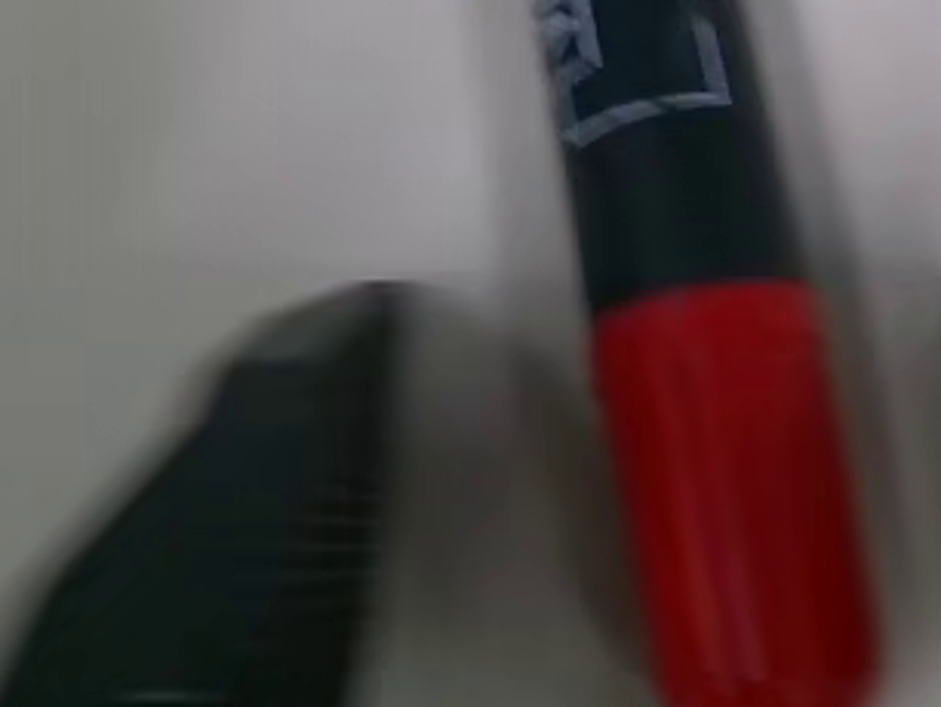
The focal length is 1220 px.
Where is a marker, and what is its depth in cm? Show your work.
Position in the image: (711, 379)
Edge pixels: (564, 140), (760, 100)
Apparent size = sqrt((760 - 564)^2 + (140 - 100)^2) = 200 px
Physical size: about 1.6 cm
Distance = focal length * physical size / apparent size = 1220 * 1.6 / 200 = 9.8 cm
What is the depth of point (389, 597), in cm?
9.6
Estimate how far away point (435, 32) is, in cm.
10.9
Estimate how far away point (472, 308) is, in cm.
10.4
